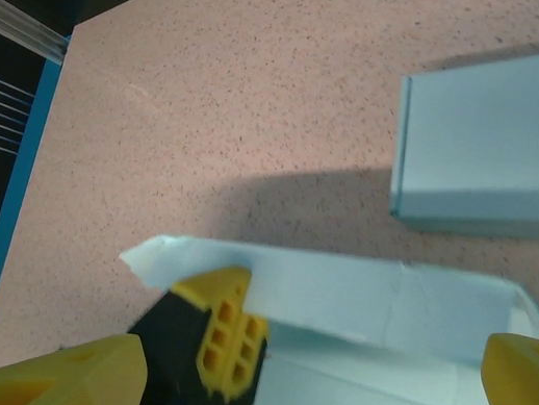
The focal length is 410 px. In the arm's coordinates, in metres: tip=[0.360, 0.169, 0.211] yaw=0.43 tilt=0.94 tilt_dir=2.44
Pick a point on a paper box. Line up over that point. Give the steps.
Paper box: pixel (378, 339)
Where the gripper would land: (417, 354)
Error right in the image ≈ -0.016 m
Error up in the image ≈ 0.006 m
Image right, in the arm's axes = (cos(yaw), sin(yaw)) = (cos(0.43), sin(0.43)) = (0.909, 0.417)
Image up, in the arm's axes = (-sin(yaw), cos(yaw)) = (-0.417, 0.909)
Move = error right × image right + error up × image up = -0.016 × (0.909, 0.417) + 0.006 × (-0.417, 0.909) = (-0.017, -0.001) m
New position = tip + move = (0.360, 0.169) + (-0.017, -0.001) = (0.343, 0.168) m
Distance to move = √((-0.017)² + (-0.001)²) = 0.017 m
Lined up before moving (within 0.02 m)? 0.017 < 0.02, so yes
